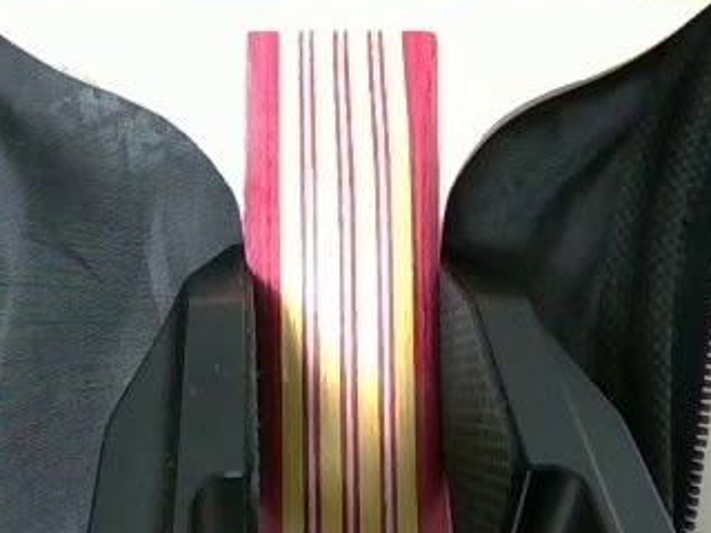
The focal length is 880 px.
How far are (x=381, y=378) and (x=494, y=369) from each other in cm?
2.1

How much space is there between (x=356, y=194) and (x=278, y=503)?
41mm

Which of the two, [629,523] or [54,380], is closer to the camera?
[629,523]

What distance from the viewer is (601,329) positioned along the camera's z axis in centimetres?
12.8

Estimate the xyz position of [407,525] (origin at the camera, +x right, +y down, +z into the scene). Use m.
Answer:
(0.007, 0.034, 0.116)

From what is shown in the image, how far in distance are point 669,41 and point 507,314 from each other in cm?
5.5

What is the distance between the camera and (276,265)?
4.41 inches

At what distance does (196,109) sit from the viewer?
4.71 inches

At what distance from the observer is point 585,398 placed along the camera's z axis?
0.094 metres

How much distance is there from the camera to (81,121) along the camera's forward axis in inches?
5.12

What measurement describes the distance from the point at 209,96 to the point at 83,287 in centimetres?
3.8

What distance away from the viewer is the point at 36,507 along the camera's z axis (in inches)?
5.36

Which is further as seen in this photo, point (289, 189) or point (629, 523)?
point (289, 189)

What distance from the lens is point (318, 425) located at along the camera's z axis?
11.3 centimetres

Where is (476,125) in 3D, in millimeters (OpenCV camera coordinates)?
(17, -19, 120)

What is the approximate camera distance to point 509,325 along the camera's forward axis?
102 mm
